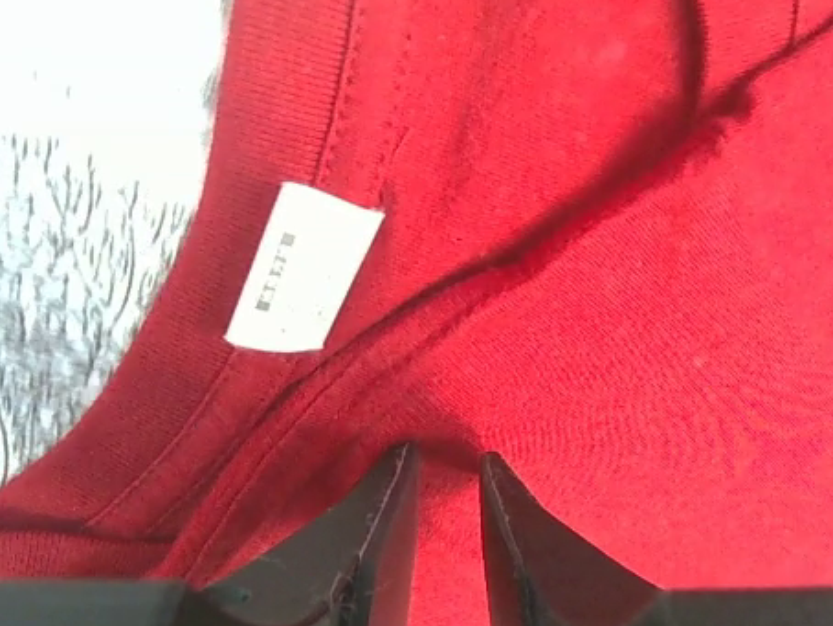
**Question:** The white label is the destination. Which way should the red cloth at (709, 261) be pushed: left or right?
1) right
2) left
**Answer:** 2) left

**Question:** In the robot's view, is the white label narrower than 40 millimeters?
1) Yes
2) No
**Answer:** 1) Yes

